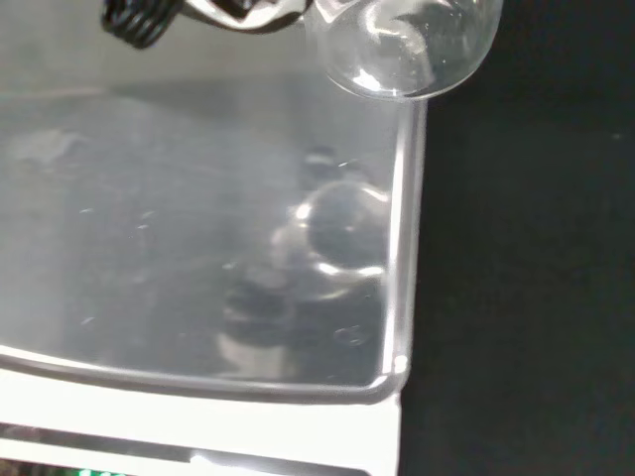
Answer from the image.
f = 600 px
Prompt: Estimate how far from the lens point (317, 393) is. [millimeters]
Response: 199 mm

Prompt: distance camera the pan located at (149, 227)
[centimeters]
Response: 21.7 cm

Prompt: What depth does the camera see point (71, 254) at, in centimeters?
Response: 21.2 cm

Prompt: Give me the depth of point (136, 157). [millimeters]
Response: 227 mm

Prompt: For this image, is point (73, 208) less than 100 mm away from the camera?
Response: no

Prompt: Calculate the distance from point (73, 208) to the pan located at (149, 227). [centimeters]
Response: 2.7 cm

